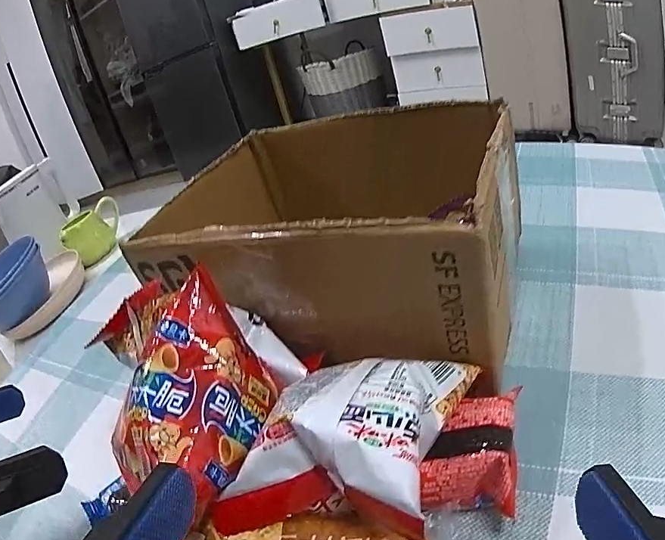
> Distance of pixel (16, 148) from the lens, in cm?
255.3 cm
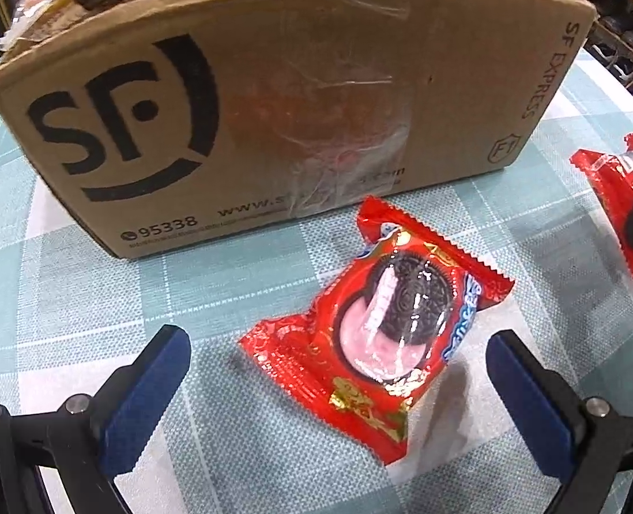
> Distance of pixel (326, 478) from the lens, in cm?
10.5 cm
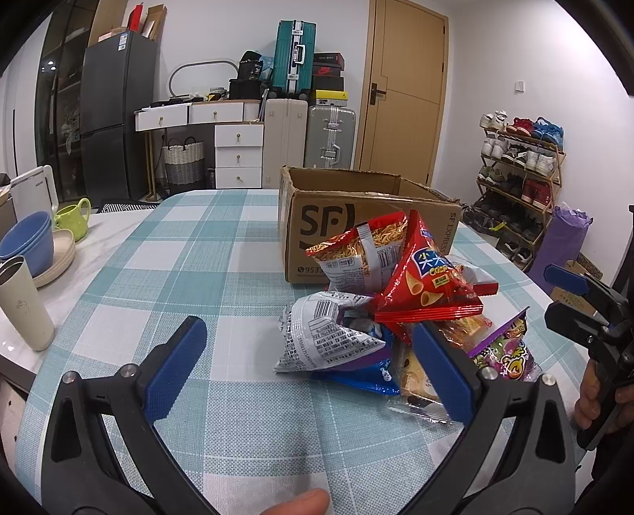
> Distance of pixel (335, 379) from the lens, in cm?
17.3 cm
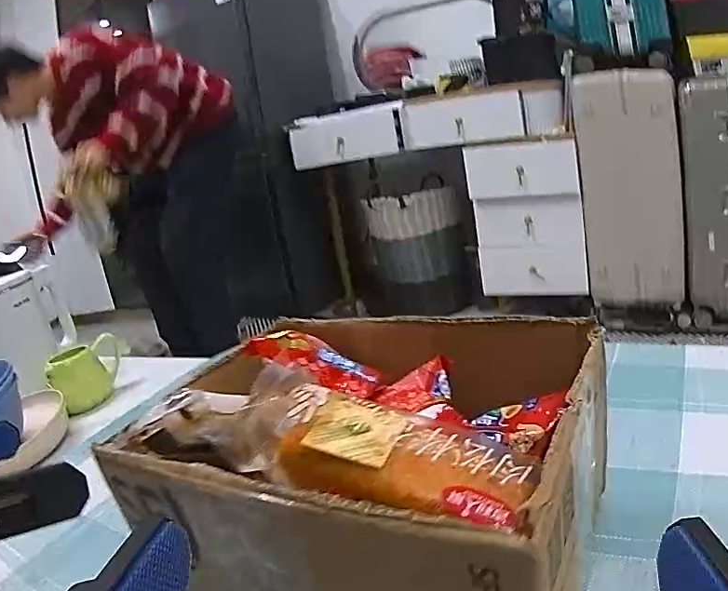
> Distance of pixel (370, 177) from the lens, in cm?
226.6 cm
